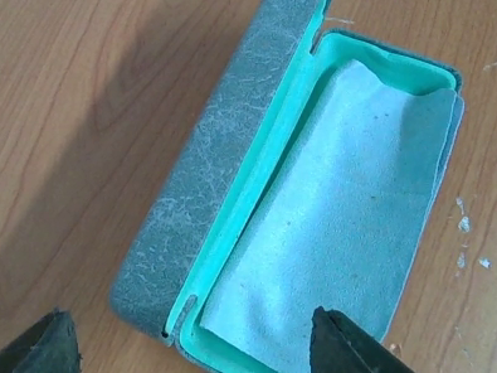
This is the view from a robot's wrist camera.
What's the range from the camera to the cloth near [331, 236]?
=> 20.1 cm
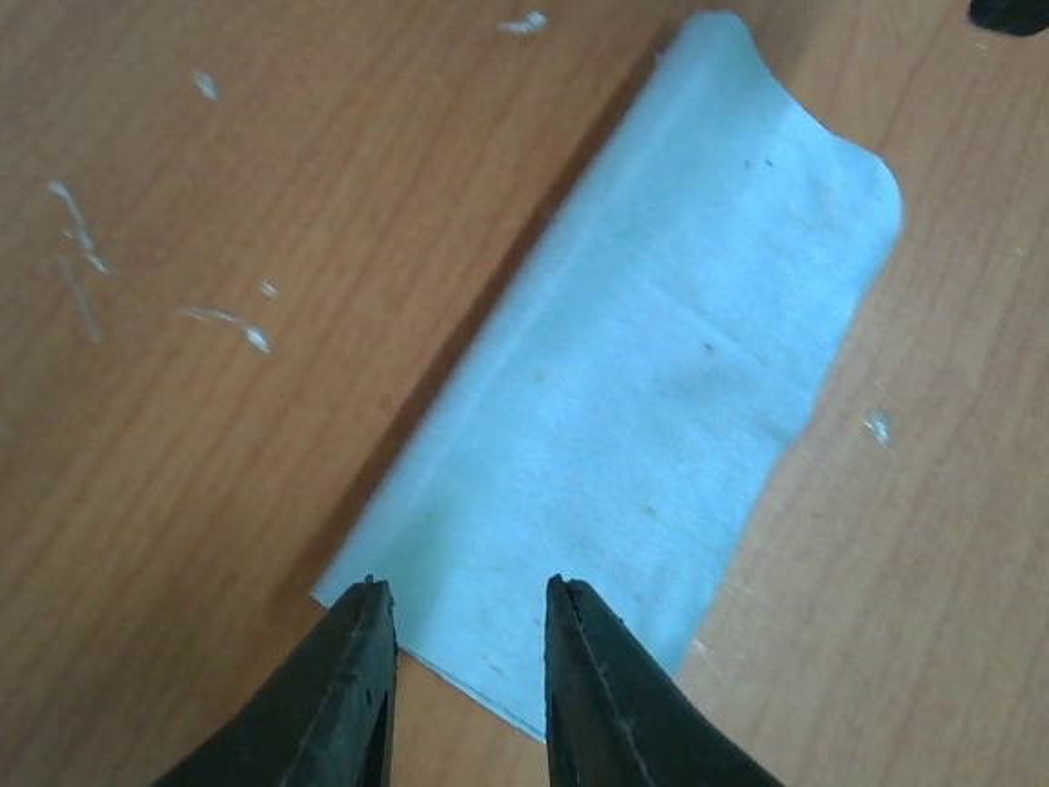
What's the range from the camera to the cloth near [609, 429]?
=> 14.1 cm
